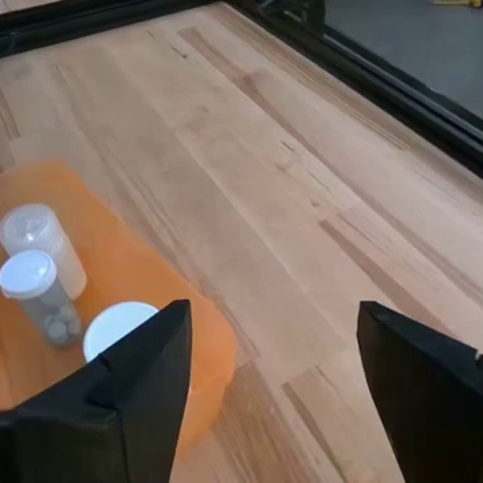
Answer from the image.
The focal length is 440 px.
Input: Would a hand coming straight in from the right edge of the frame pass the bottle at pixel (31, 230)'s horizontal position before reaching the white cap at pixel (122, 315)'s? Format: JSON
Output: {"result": "no"}
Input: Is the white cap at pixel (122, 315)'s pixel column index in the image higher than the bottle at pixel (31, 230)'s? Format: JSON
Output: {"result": "yes"}
